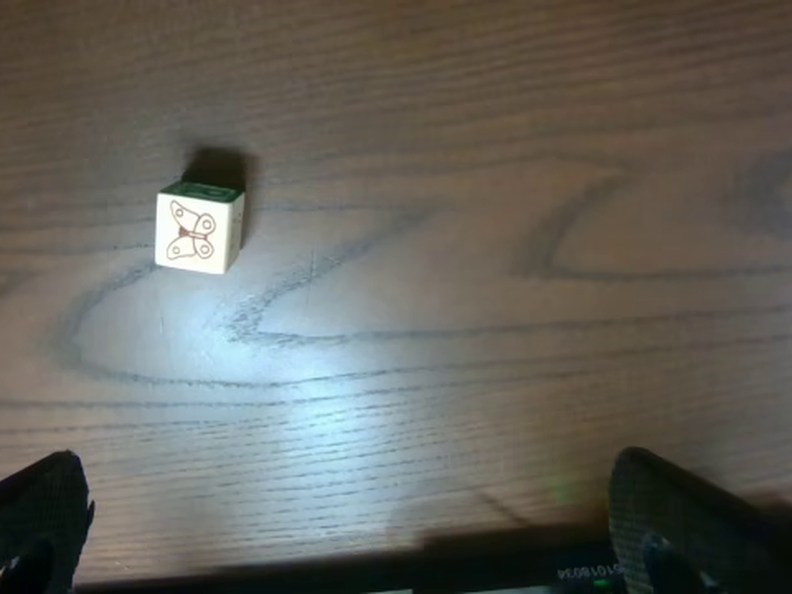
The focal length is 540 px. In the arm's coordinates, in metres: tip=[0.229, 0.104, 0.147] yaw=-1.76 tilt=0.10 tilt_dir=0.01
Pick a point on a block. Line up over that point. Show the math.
Block: at (200, 207)
Where the gripper would land: (348, 255)
Gap right in the image ≈ -0.058 m
Gap up in the image ≈ 0.028 m
Image right, in the arm's axes = (cos(yaw), sin(yaw)) = (cos(-1.76), sin(-1.76)) = (-0.188, -0.982)
Image up, in the arm's axes = (-sin(yaw), cos(yaw)) = (0.982, -0.188)
Move = gap right × image right + gap up × image up = -0.058 × (-0.188, -0.982) + 0.028 × (0.982, -0.188) = (0.038, 0.052) m
New position = tip + move = (0.229, 0.104) + (0.038, 0.052) = (0.267, 0.156) m
Length of the move = √(0.038² + 0.052²) = 0.064 m
Lined up already (within 0.02 m)? 0.064 ≥ 0.02, so no
